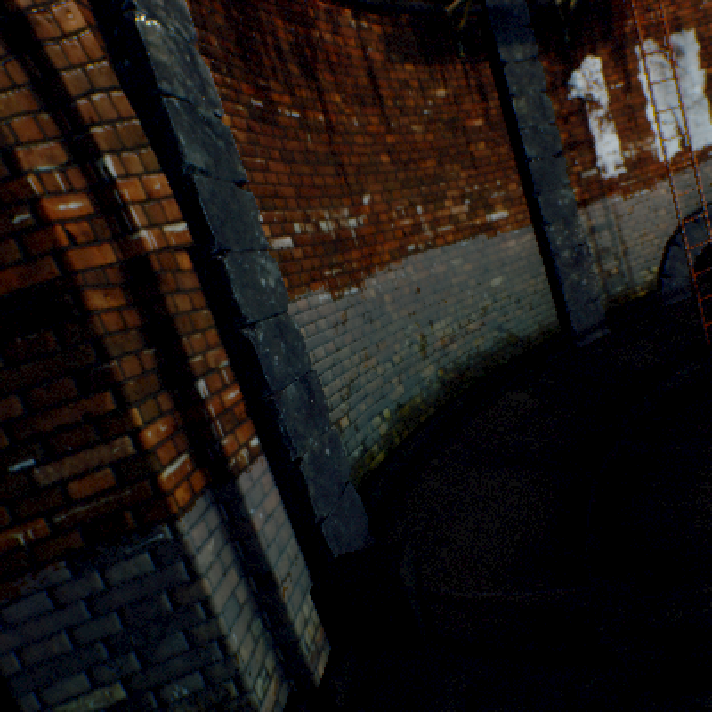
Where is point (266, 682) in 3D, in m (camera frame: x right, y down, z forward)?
(-0.40, 1.47, 2.50)

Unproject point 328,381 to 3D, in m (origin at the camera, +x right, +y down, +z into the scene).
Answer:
(-0.20, 0.20, 4.19)

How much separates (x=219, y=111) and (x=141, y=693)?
9.82 ft

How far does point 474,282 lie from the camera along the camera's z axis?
6.57 m

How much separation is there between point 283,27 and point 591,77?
487 cm

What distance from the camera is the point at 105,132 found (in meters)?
2.33

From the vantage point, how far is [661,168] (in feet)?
26.7

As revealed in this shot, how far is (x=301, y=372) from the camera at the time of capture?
341 cm

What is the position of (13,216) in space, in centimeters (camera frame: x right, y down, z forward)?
(-119, -48, 206)

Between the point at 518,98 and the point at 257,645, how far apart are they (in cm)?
675

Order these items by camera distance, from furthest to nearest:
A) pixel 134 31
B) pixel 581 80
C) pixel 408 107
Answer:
1. pixel 581 80
2. pixel 408 107
3. pixel 134 31

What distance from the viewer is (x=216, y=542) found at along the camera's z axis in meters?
2.48

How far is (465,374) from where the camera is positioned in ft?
20.4

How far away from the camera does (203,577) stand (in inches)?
90.3

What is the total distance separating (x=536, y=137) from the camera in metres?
7.14

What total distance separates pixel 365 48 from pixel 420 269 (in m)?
2.22

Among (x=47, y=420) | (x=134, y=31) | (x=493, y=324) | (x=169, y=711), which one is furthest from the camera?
(x=493, y=324)

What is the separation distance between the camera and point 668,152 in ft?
26.7

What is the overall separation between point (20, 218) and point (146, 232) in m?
0.46

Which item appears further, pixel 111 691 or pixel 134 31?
pixel 134 31

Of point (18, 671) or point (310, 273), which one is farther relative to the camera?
point (310, 273)

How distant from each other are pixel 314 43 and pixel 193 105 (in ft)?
8.51

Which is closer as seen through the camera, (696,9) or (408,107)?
(408,107)
